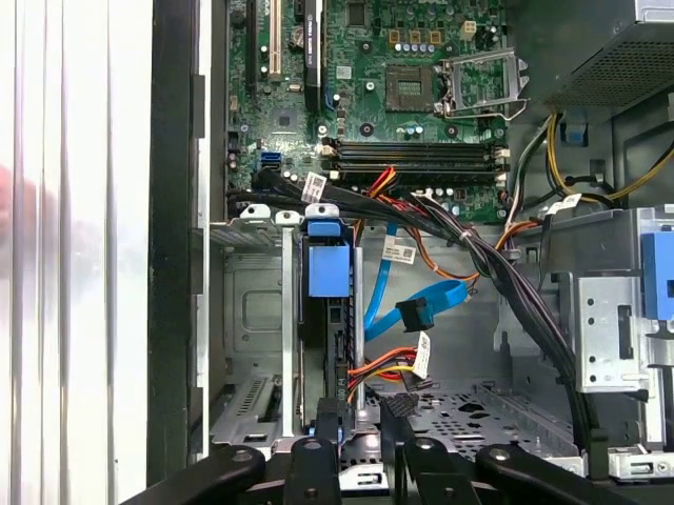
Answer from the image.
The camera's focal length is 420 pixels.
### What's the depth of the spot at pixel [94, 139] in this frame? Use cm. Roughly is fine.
36cm

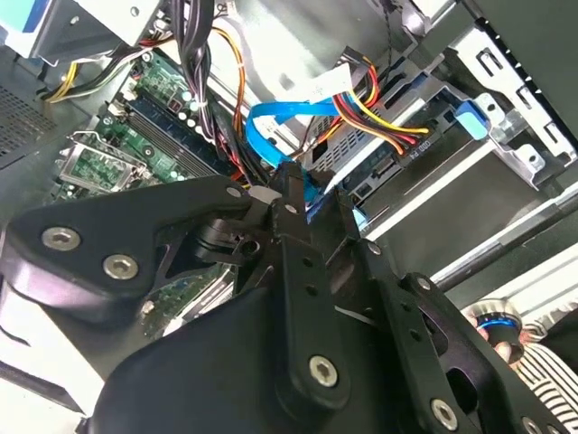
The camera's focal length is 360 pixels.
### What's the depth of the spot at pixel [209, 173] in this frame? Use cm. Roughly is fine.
32cm

